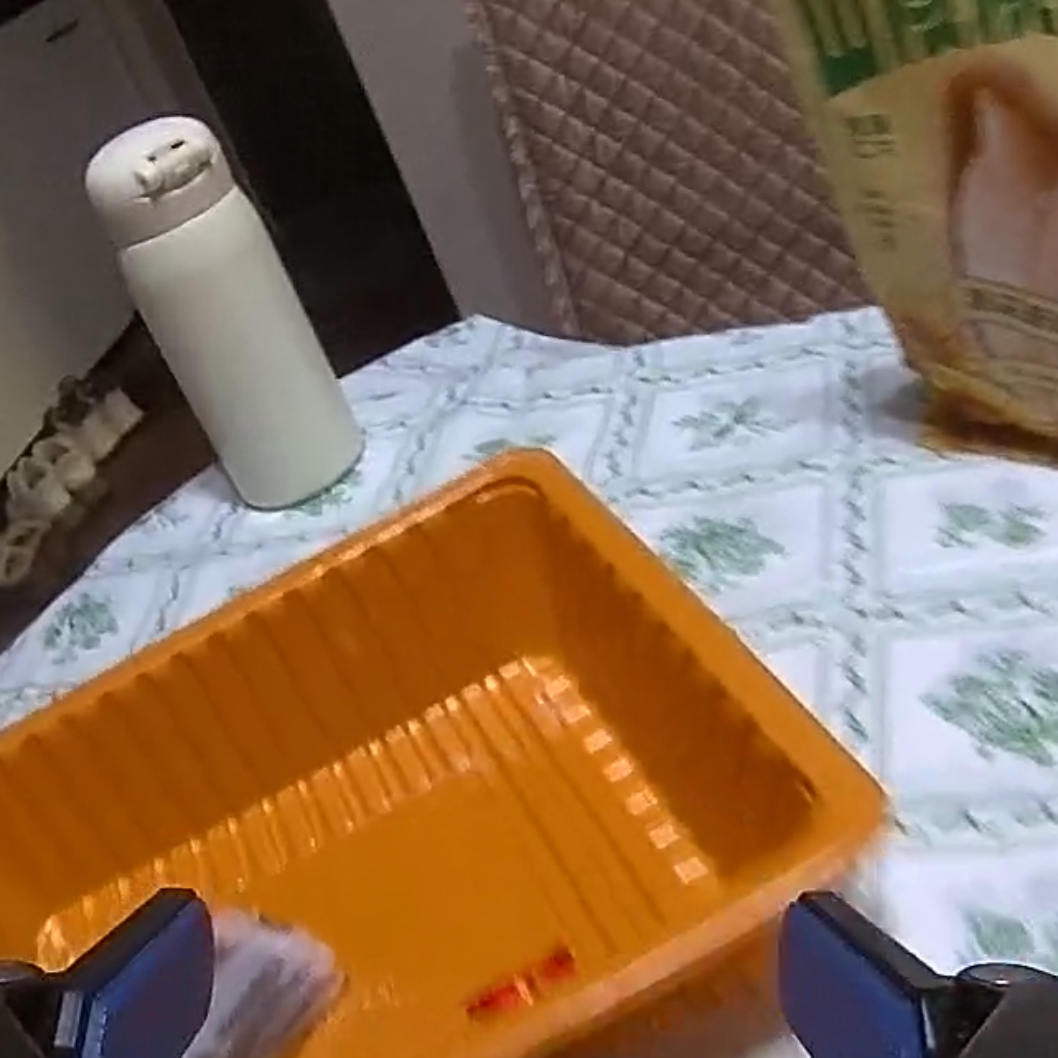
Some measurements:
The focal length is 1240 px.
**Question:** teleop here, will the white bottle at (220, 307) fit between the pads at 14 cm open? Write 1 for yes and 0 for no.
**Answer:** 1

**Question:** distance camera the white bottle at (220, 307)
Reply in plain English.
**Answer:** Relative to the camera, the white bottle at (220, 307) sits at a depth of 51.8 cm.

